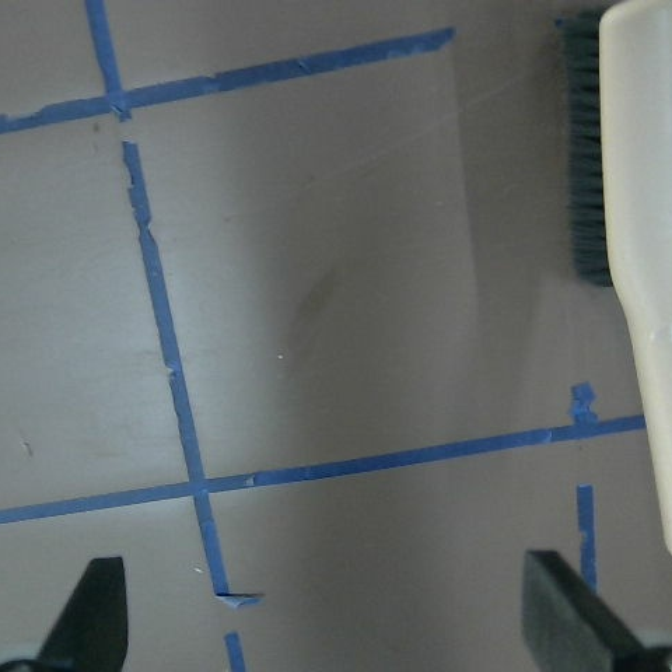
Q1. how far to strafe and how far to raise or lower to aim at the brush handle at (640, 31)
Answer in centimeters. Answer in JSON. Positive means right and up.
A1. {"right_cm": 15.4, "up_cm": 18.1}

Q2. Along the direction of approach, how far does the brush handle at (640, 31) lie ahead of the tips (centimeters)? Answer in JSON.
A2. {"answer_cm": 14.7}

